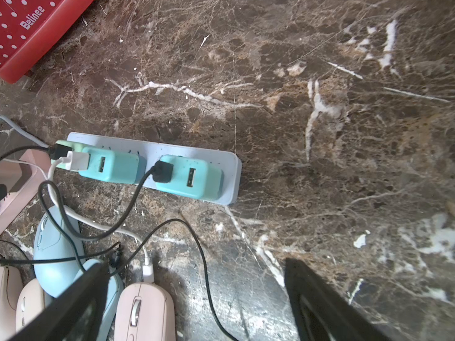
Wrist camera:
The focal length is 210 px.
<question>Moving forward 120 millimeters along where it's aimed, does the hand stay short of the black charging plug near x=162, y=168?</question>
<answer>no</answer>
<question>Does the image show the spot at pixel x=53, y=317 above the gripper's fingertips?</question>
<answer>No.</answer>
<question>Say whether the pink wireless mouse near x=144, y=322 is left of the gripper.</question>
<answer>yes</answer>
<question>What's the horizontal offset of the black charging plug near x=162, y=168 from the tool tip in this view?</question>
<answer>It's 2.4 centimeters to the left.</answer>
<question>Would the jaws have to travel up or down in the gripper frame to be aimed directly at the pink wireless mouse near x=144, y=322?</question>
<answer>Move the gripper down.</answer>
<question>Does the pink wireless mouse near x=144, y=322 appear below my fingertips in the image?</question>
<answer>Yes.</answer>
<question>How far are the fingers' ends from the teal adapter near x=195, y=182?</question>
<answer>5.7 centimeters, roughly.</answer>
